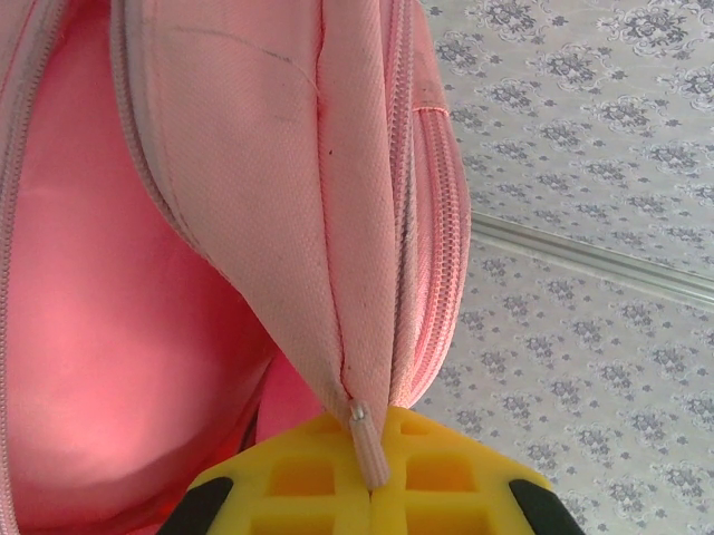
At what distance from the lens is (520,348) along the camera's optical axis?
806 mm

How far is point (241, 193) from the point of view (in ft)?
0.27

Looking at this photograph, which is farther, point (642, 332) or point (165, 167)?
point (642, 332)

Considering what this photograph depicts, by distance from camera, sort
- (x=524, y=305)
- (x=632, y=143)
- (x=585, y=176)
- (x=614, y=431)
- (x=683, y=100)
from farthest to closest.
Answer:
(x=524, y=305)
(x=614, y=431)
(x=585, y=176)
(x=632, y=143)
(x=683, y=100)

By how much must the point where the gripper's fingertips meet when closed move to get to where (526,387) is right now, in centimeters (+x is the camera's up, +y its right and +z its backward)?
(-17.8, 29.1, -68.7)

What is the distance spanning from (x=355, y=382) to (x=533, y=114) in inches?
22.30

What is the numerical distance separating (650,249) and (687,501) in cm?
39.0

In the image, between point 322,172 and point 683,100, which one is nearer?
point 322,172

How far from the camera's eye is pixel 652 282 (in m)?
0.76

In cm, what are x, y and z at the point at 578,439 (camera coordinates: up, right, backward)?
(-28.8, 36.2, -72.8)

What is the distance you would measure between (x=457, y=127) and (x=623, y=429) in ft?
1.83

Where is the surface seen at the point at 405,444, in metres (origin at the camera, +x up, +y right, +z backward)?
(-0.030, 0.007, -0.073)

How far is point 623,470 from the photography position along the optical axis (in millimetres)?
695

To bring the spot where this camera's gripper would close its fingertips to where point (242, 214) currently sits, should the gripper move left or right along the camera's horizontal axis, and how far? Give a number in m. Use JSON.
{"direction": "left", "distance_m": 0.024}

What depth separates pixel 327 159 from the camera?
86mm

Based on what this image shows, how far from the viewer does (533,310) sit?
82.1cm

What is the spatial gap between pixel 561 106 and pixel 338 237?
1.751ft

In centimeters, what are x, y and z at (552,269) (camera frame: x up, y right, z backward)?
(-0.2, 36.5, -83.7)

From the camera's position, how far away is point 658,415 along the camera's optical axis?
0.70m

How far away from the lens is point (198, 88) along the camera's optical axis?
86 mm

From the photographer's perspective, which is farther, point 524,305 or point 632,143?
point 524,305

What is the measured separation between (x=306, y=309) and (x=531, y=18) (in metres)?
0.47

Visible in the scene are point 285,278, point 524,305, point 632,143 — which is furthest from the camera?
point 524,305

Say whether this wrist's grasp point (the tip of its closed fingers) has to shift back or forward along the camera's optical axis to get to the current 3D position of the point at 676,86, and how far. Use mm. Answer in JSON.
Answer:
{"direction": "forward", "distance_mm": 336}

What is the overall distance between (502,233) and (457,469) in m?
0.85

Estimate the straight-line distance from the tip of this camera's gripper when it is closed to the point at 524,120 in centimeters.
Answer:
57.0

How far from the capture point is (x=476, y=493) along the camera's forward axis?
2.38 inches
